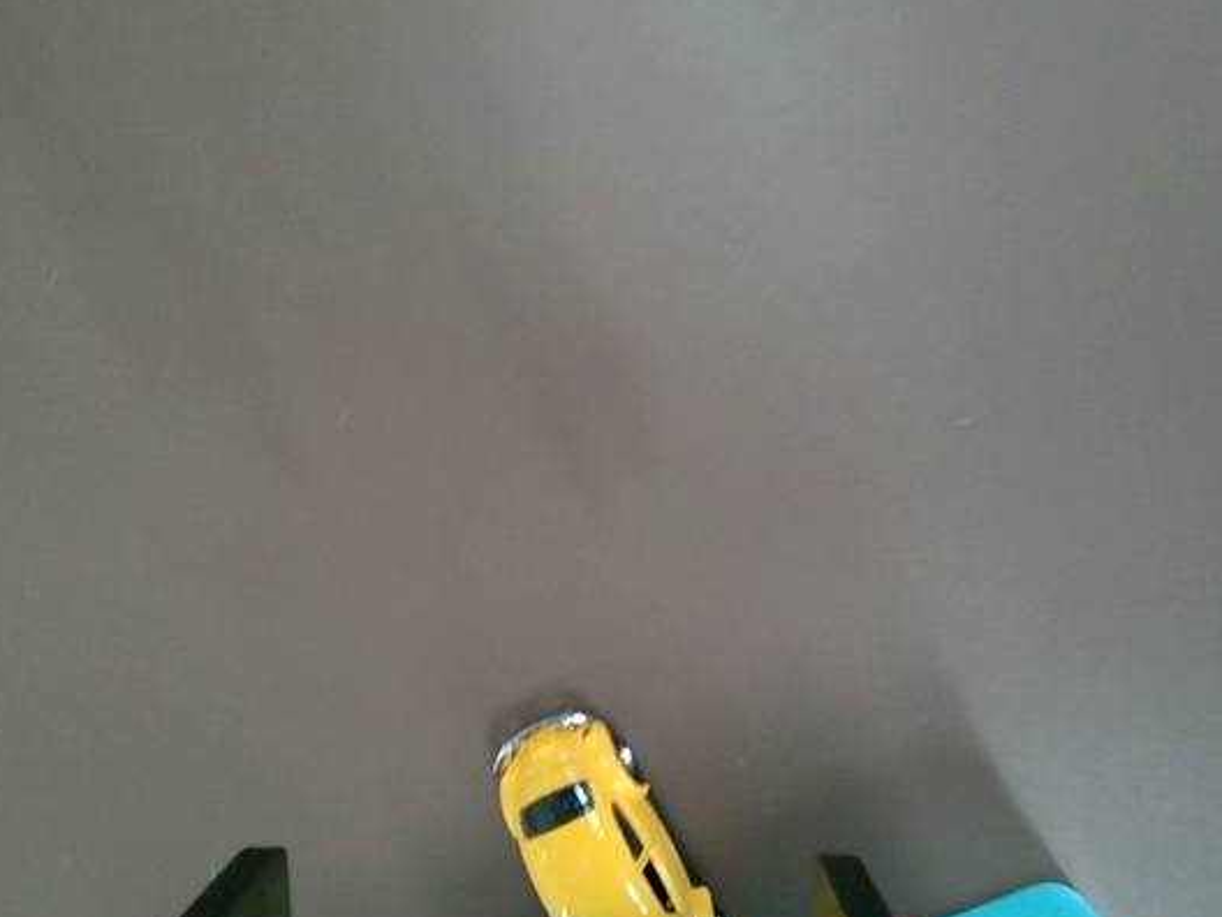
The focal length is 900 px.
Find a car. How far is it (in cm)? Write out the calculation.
Location: (621, 897)
Opposite edges: (542, 901), (667, 831)
Span in the image = √((667 - 542)² + (901 - 831)²) = 143 px
True span ≈ 4.7 cm
Distance from the camera = focal length · true span / span in the image = 900 · 4.7 / 143 = 29.6 cm
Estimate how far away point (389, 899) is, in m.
0.331
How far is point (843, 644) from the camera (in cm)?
29.5
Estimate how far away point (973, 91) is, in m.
0.265
